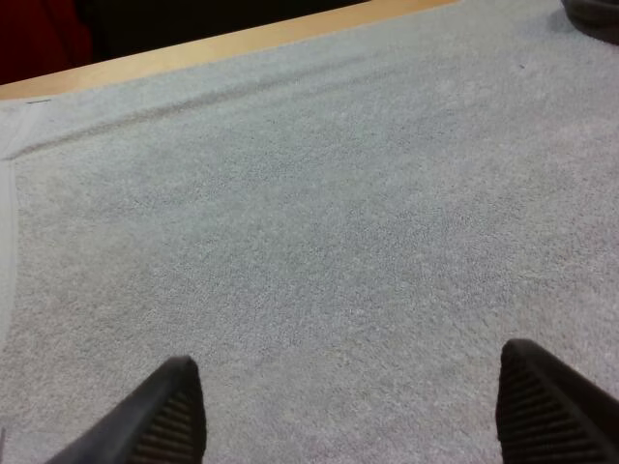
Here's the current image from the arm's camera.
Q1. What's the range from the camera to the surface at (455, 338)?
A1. 31.9 centimetres

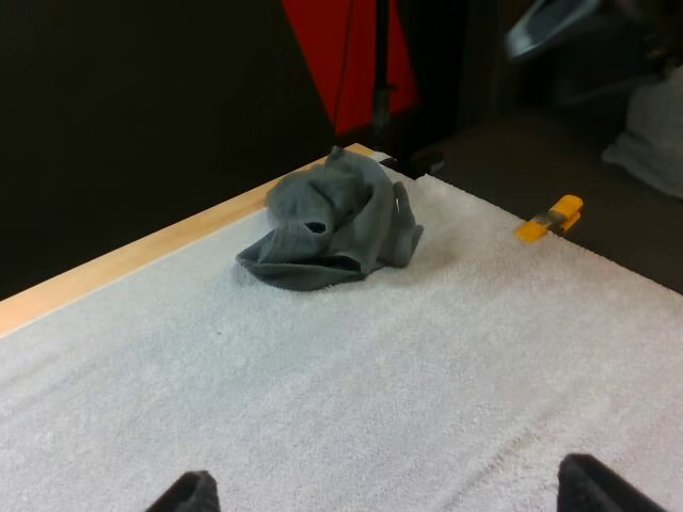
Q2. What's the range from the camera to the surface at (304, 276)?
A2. 60.8 centimetres

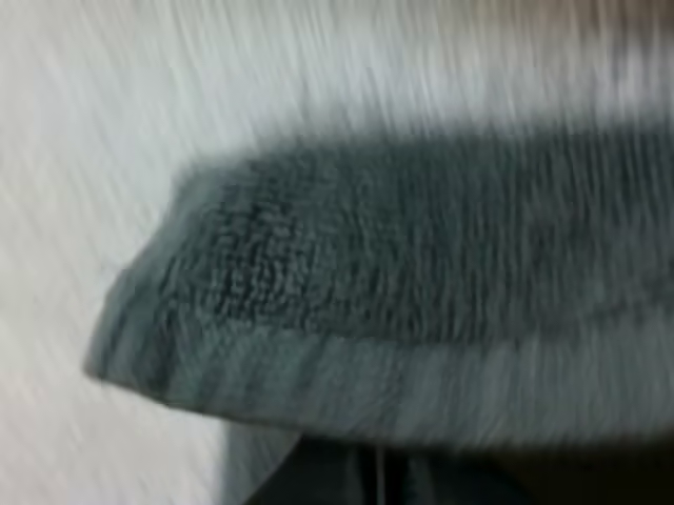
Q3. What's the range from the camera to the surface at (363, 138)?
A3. 13.6 centimetres

